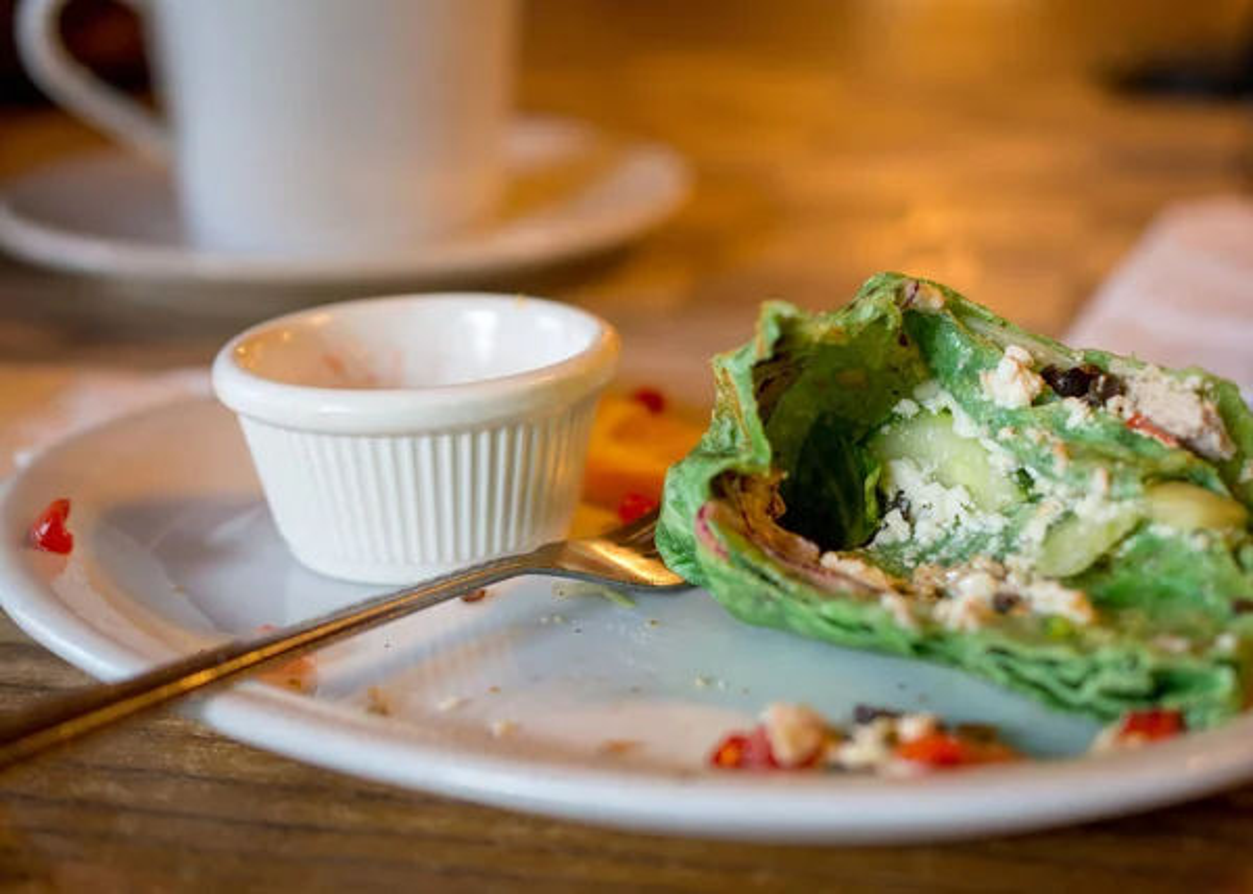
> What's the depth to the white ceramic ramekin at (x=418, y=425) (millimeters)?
384mm
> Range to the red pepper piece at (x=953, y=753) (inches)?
12.5in
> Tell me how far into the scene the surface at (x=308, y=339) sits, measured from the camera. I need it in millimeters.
428mm
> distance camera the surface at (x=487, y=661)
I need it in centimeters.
36.0cm
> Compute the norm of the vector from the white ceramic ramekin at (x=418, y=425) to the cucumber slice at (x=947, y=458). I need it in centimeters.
9.2cm
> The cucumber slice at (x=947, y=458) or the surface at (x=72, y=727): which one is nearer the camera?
the surface at (x=72, y=727)
